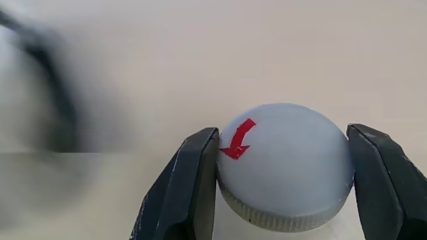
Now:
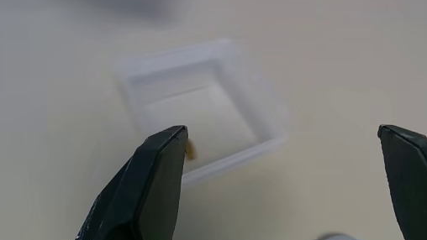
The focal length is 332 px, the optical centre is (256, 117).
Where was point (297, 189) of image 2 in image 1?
out of view
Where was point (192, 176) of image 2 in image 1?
out of view
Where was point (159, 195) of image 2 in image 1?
on the gripper
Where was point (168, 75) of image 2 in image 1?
hidden
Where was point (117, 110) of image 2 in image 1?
hidden
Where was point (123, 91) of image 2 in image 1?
hidden
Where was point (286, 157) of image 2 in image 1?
out of view
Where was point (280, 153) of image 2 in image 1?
out of view
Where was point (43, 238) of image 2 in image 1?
out of view
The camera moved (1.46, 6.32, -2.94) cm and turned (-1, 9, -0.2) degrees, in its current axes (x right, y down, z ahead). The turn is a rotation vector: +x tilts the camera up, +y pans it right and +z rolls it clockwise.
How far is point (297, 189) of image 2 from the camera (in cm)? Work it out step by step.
In image 1: out of view, so can't triangulate
Depth by eye: about 26.5 cm
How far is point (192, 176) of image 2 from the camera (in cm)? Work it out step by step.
In image 1: out of view, so can't triangulate
Depth by eye: about 24.9 cm
